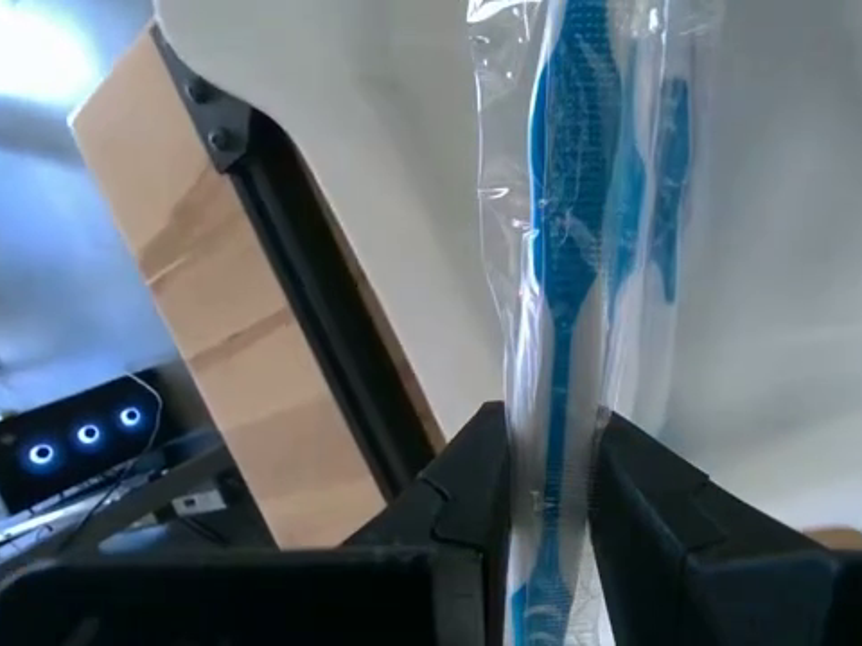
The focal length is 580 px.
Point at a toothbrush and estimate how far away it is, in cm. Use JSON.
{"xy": [577, 88], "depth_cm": 7.1}
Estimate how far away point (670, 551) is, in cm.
6.1
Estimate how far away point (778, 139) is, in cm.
15.7
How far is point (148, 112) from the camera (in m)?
0.269
